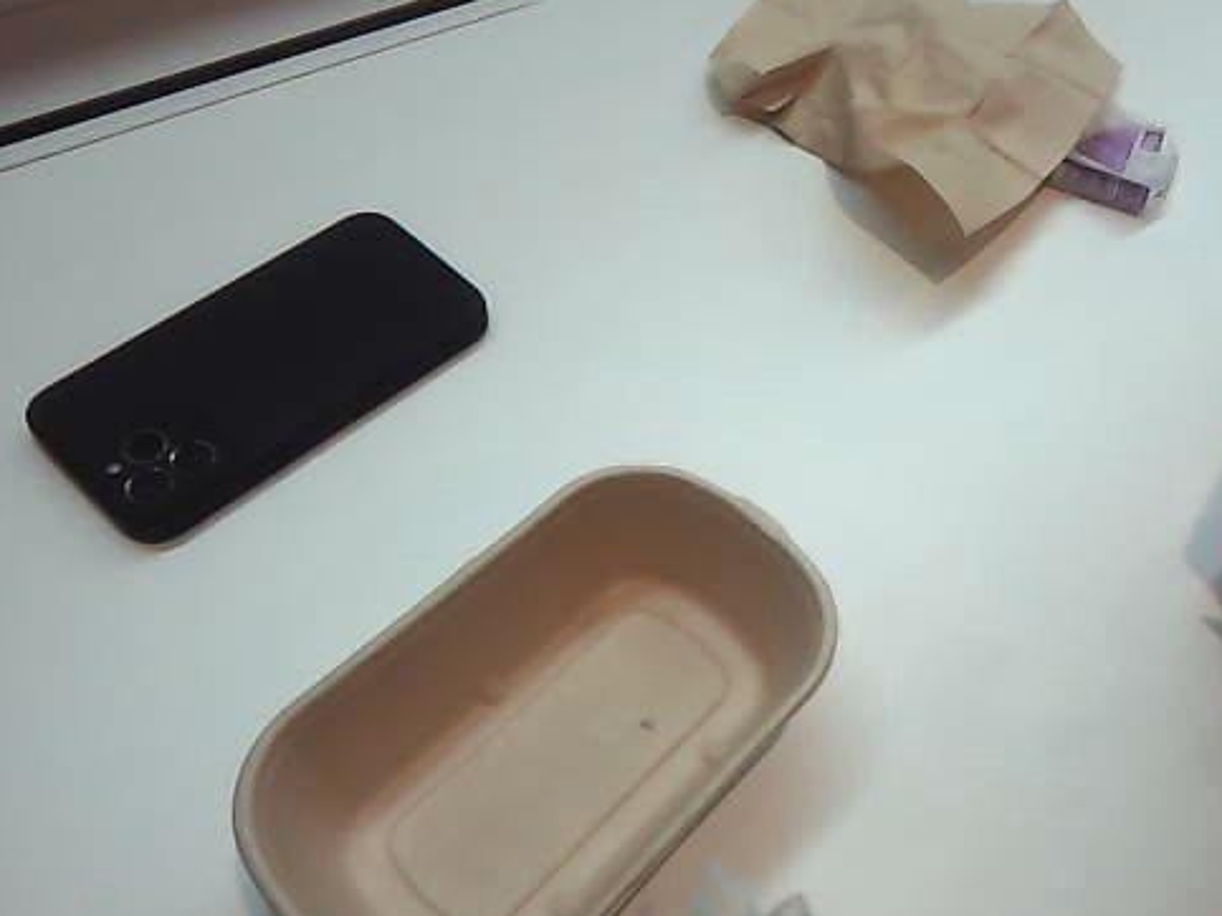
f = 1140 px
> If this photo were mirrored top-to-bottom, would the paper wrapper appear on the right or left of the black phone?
right
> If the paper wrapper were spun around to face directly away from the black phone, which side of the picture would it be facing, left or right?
right
